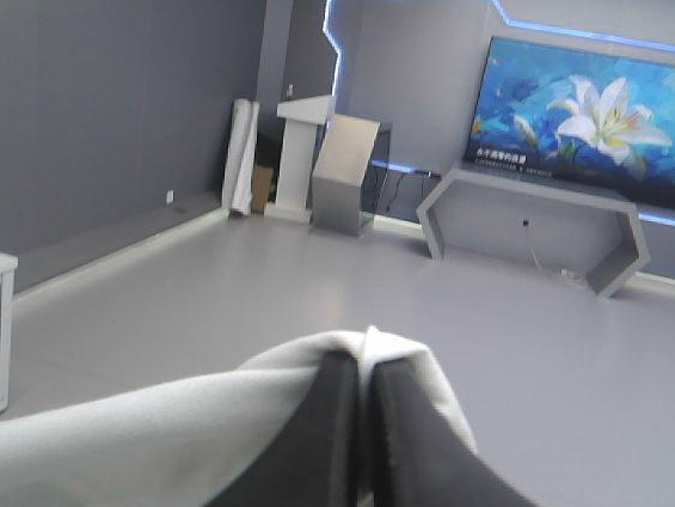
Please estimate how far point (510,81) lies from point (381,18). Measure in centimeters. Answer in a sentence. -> The distance from point (510,81) to point (381,18) is 132.2 cm.
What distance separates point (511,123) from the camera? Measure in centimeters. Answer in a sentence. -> Point (511,123) appears at a camera distance of 533.3 cm.
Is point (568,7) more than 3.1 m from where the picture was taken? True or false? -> True
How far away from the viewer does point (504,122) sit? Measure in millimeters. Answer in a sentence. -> Seen from the camera, point (504,122) lies at a depth of 5345 mm.
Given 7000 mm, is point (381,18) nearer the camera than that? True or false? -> True
